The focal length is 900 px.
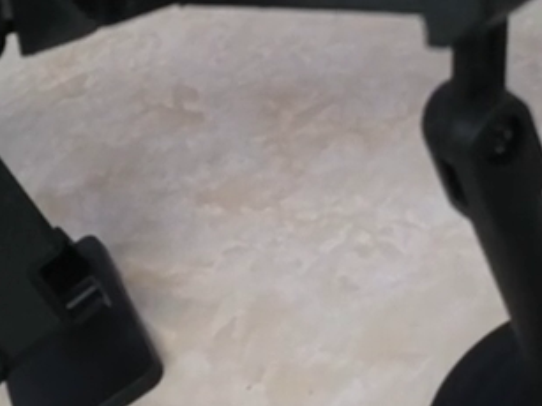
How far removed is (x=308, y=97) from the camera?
0.471 m

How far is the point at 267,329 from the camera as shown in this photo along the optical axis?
14.63 inches

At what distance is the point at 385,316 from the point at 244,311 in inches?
2.62

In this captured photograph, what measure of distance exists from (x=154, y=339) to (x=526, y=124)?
0.842 ft

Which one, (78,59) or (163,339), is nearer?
(163,339)

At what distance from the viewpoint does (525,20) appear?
1.436ft

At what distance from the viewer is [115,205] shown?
18.95 inches

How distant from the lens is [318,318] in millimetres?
362

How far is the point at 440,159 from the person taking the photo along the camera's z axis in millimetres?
180

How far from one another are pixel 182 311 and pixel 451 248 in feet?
0.406

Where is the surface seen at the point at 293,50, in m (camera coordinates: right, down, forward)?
(0.013, -0.086, 0.509)

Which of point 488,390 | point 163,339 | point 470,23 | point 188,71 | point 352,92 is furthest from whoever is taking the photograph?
point 188,71

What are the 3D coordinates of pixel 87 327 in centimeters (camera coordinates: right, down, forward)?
(-8.5, 5.7, 41.0)

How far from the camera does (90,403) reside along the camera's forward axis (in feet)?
1.230

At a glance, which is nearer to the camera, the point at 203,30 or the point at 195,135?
the point at 195,135

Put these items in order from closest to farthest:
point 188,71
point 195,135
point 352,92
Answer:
1. point 352,92
2. point 195,135
3. point 188,71

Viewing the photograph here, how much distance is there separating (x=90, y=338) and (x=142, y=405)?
4.8 centimetres

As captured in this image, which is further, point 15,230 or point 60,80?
point 60,80

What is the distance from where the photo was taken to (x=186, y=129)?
0.502m

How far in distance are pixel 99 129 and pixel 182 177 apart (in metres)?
0.099

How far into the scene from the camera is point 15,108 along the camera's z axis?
0.621 m

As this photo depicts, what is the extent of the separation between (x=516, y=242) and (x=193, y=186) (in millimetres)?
291

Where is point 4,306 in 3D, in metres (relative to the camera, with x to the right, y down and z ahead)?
(-0.111, 0.042, 0.366)
